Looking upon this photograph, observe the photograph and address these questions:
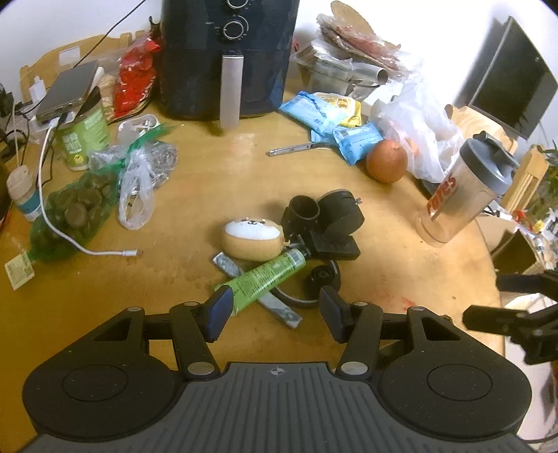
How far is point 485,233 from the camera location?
1.923 feet

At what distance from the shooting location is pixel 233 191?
0.370 meters

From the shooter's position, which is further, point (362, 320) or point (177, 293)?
point (177, 293)

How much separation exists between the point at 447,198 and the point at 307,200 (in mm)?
212

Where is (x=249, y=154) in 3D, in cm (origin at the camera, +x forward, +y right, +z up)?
(42.5, -4.5, 13.3)

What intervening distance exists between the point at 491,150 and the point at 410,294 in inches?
9.13

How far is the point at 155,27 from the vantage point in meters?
0.343

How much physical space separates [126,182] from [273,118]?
330 millimetres

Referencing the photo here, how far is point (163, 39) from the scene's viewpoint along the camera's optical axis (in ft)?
1.062

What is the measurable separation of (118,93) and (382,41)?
1.785 ft

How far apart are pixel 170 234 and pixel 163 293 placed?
7.9cm

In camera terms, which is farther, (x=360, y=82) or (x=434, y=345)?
(x=360, y=82)

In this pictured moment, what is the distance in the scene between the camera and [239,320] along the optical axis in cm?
26.5

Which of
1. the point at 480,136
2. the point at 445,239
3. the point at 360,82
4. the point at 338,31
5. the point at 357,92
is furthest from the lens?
the point at 357,92

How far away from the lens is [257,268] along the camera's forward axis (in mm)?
277

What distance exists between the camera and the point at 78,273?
9.85 inches

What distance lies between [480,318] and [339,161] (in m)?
0.378

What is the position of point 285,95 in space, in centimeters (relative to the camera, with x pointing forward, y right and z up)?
(57.3, 2.2, 33.7)

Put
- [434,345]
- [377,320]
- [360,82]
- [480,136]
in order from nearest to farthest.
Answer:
[434,345] → [377,320] → [480,136] → [360,82]

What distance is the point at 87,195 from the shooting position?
10.50 inches

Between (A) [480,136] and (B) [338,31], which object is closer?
(A) [480,136]

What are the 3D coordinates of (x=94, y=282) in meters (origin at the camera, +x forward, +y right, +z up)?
(0.250, -0.217, -0.059)

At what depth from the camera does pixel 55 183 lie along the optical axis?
31.5 centimetres
